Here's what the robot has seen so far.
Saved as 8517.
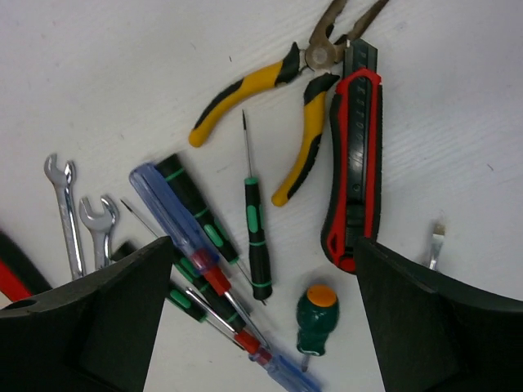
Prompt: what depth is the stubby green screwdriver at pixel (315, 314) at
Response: 9.4 inches

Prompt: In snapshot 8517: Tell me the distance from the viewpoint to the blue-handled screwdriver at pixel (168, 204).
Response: 9.5 inches

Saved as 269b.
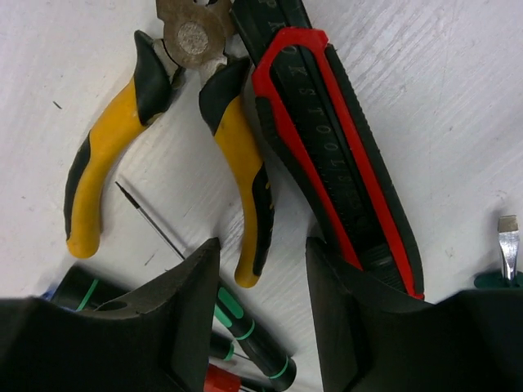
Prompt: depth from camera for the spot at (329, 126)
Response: 4.3 inches

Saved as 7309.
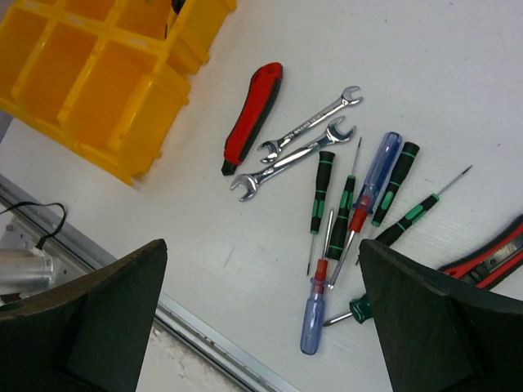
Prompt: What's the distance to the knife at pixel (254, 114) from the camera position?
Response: 16.2 inches

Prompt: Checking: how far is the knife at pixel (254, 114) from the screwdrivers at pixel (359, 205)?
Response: 6.9 inches

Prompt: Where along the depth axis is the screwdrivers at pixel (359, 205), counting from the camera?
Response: 13.8 inches

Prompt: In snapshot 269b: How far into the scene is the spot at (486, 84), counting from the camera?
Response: 4.4 inches

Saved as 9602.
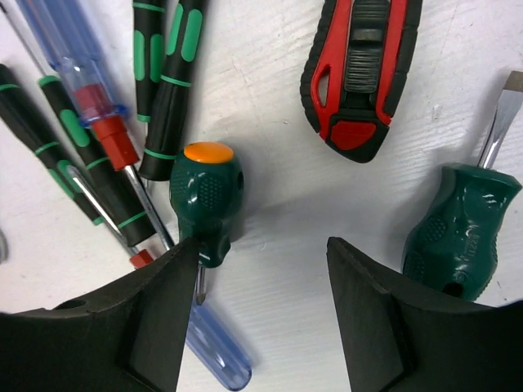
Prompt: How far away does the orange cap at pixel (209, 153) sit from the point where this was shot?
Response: 5.3 inches

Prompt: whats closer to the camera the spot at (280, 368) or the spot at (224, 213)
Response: the spot at (224, 213)

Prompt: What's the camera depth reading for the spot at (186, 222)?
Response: 5.6 inches

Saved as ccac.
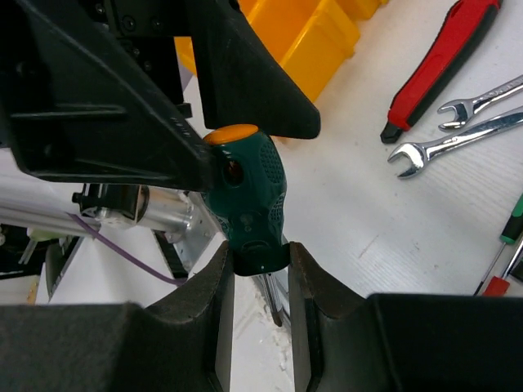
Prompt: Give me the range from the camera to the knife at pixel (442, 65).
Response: 11.4 inches

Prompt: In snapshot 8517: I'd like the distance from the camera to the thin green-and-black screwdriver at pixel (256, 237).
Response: 9.6 inches

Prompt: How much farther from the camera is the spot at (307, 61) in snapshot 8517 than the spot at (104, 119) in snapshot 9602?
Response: 1.8 inches

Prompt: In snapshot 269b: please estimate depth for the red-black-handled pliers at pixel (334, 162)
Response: 4.5 inches

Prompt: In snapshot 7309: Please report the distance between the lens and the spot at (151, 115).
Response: 16.8 inches

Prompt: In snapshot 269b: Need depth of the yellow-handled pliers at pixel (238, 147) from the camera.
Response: 4.4 inches

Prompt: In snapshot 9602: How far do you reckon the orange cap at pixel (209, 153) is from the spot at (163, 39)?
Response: 2.4 inches

